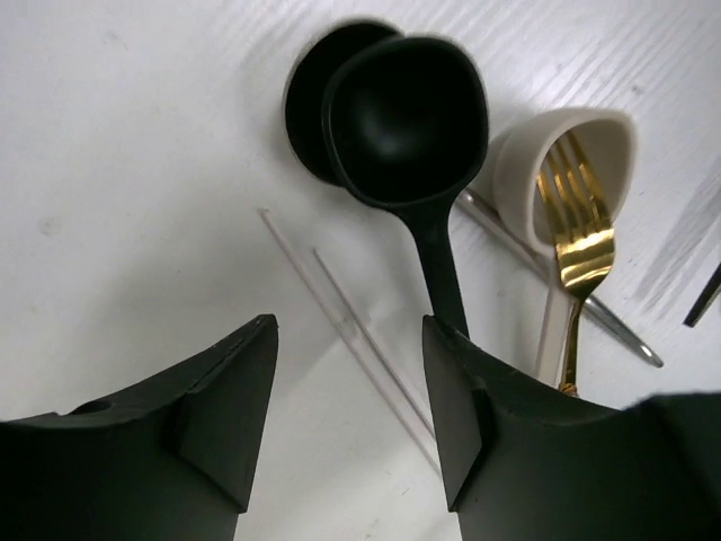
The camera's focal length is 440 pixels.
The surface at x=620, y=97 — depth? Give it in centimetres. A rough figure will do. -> Roughly 16 cm from the viewpoint.
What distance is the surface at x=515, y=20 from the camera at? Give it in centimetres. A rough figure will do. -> Around 14 cm.
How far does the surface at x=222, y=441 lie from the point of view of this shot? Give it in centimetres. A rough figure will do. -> Estimated at 9 cm.
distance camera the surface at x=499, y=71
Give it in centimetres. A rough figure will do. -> That's 15 cm.
